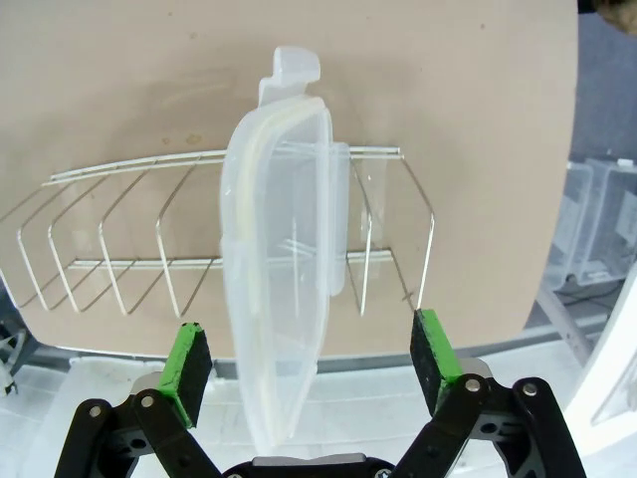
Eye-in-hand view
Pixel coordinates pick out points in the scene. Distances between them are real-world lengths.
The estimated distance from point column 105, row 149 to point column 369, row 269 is 0.243 m.
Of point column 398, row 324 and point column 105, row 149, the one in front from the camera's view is point column 105, row 149.
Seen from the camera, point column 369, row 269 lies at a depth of 0.305 m.
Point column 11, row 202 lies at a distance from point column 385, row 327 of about 0.398 m.
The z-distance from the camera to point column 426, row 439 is 0.074 m.
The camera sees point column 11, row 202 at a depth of 0.265 m.
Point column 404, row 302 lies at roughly 0.325 m from the camera.
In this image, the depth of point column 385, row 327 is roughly 0.339 m.
